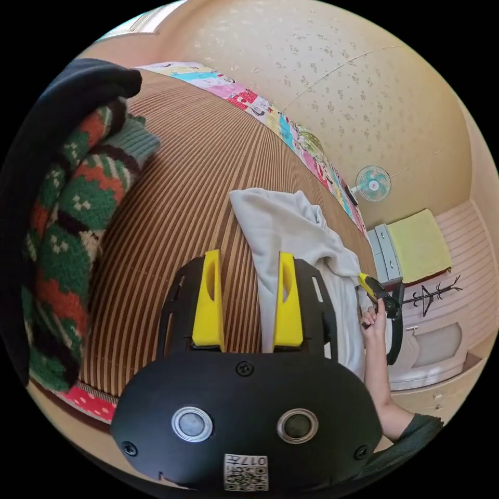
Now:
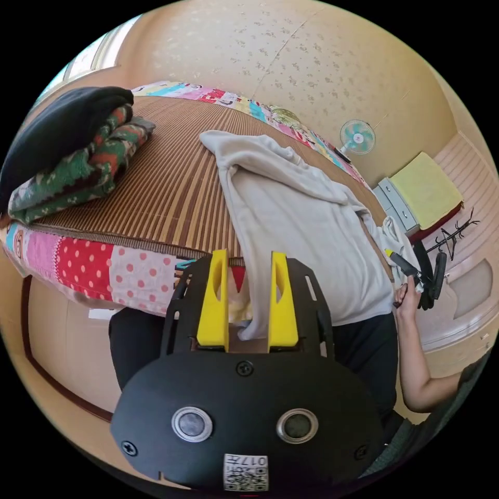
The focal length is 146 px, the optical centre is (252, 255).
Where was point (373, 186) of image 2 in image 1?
[368, 229]
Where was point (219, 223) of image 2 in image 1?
hidden
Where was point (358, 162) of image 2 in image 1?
[364, 207]
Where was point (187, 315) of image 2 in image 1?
on the gripper
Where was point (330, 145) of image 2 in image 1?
[343, 182]
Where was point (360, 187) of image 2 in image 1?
[361, 240]
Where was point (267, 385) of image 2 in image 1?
on the gripper
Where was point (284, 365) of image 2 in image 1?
on the gripper
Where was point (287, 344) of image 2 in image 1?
on the gripper
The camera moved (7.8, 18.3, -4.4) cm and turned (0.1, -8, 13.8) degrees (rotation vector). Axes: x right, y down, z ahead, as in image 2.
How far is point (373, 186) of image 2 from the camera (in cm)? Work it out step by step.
Same point in image 1: (368, 229)
Lens distortion: too large to triangulate
Estimated depth ~ 166.4 cm
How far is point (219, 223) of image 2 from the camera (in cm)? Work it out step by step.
Same point in image 1: hidden, so can't triangulate
Estimated depth ~ 20.1 cm
